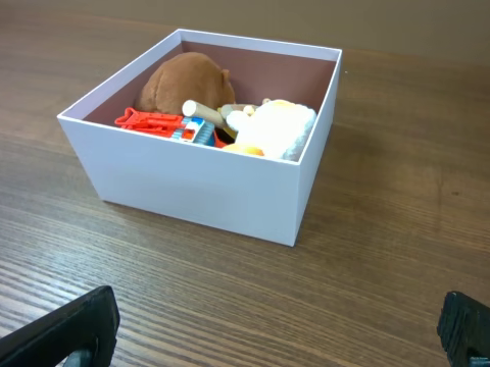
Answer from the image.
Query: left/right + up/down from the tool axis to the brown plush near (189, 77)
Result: Left: 10 cm, then up: 3 cm.
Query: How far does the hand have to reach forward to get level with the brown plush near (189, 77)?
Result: About 26 cm.
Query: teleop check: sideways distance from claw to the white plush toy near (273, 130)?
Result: Left: 1 cm.
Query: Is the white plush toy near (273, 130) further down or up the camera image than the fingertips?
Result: Up.
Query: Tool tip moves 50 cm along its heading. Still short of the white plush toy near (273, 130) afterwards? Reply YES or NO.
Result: NO.
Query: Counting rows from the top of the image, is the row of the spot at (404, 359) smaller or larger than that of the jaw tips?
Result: Larger.
